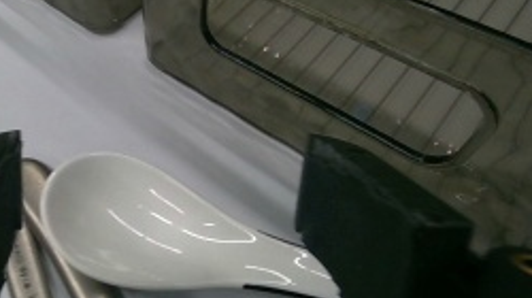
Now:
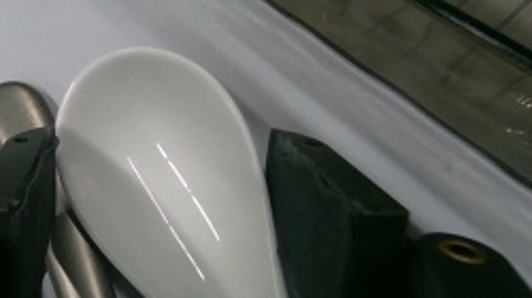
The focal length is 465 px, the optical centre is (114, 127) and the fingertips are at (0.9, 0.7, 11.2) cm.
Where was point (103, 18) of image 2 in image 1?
[86, 110]
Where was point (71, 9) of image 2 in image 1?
[62, 105]
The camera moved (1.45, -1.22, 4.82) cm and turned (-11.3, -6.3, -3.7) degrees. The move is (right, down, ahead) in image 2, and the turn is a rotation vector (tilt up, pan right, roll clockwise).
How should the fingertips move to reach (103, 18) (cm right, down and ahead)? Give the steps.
In image 1: (86, 110)
Lens distortion: small
Without the rotation = (86, 110) rotated by (11.3, 6.3, 3.7) degrees = (141, 16)
Disparity in x = 141 - 103 = 38 px
Pixels from centre = 141 - 114 = 27 px
Depth = (focal length * move right - pixels from centre * move ahead) / disparity = (465 * 1.45 - 27 * 4.82) / 38 = (674.25 - 130.14) / 38 = 544.11 / 38 = 14.3 cm
Right of the camera = (x - centre x) * depth / focal length = (103 - 114) * 14.3 / 465 = -0.3 cm
Down from the camera = (y - centre y) * depth / focal length = (18 - 127) * 14.3 / 465 = -3.4 cm
Offset = (right, down, depth) - fingertips = (-0.3, -3.4, 14.3) - (0.9, 0.7, 11.2) = (-1.2, -4.1, 3.1) cm
Between the fingers? no
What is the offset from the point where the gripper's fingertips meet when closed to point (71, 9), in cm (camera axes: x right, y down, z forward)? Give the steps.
In image 1: (62, 105)
Lens distortion: small
Without the rotation = (62, 105) rotated by (11.3, 6.3, 3.7) degrees = (117, 10)
Disparity in x = 117 - 71 = 46 px
Pixels from centre = 117 - 114 = 3 px
Depth = (focal length * move right - pixels from centre * move ahead) / disparity = (465 * 1.45 - 3 * 4.82) / 46 = (674.25 - 14.46) / 46 = 659.79 / 46 = 14.3 cm
Right of the camera = (x - centre x) * depth / focal length = (71 - 114) * 14.3 / 465 = -1.3 cm
Down from the camera = (y - centre y) * depth / focal length = (9 - 127) * 14.3 / 465 = -3.6 cm
Offset = (right, down, depth) - fingertips = (-1.3, -3.6, 14.3) - (0.9, 0.7, 11.2) = (-2.2, -4.3, 3.1) cm
Between the fingers? no
